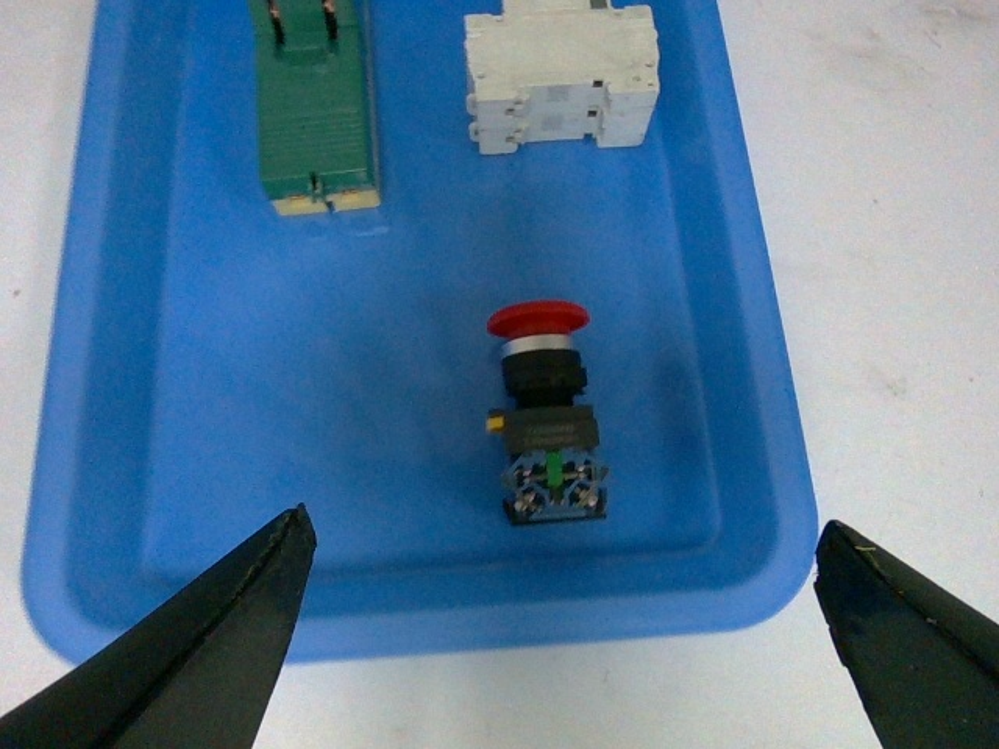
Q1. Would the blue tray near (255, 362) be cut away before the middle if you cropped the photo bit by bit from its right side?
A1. No

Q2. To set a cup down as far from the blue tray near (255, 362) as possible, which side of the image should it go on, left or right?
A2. Right

